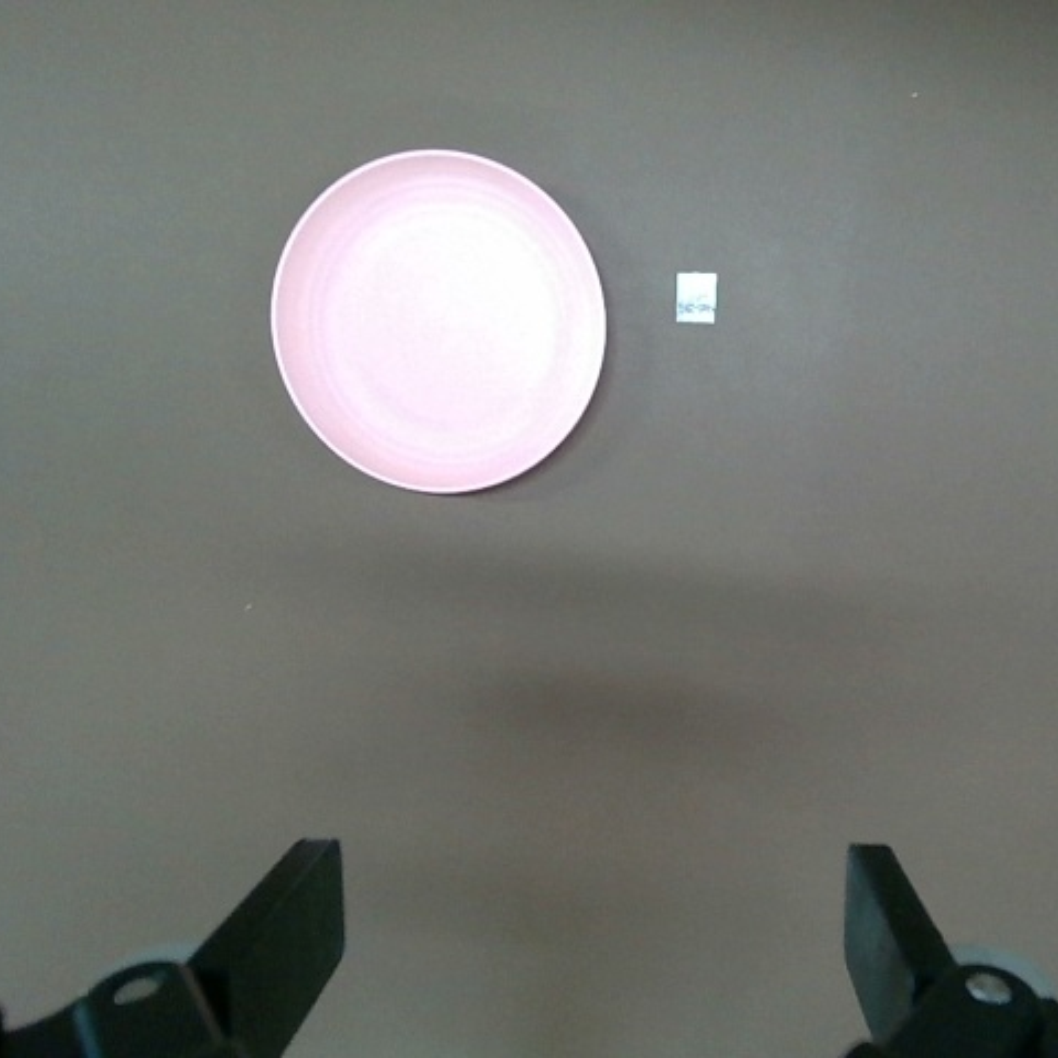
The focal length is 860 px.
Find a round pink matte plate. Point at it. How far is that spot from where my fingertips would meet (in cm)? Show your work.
Where the fingertips would meet: pixel (596, 861), depth: about 16.4 cm
Round pink matte plate: pixel (435, 292), depth: about 52.0 cm
Ahead = object depth - fingertip depth = 52.0 - 16.4 = 35.6 cm
Right of the fingertips: about -12.1 cm
Down from the fingertips: about -21.3 cm
Straight-line distance = sqrt(ahead^2 + right^2 + down^2) = sqrt(35.6^2 + (-12.1)^2 + (-21.3)^2) = 43.2 cm
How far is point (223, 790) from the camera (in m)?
0.58
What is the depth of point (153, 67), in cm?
50.7
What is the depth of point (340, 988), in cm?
59.9
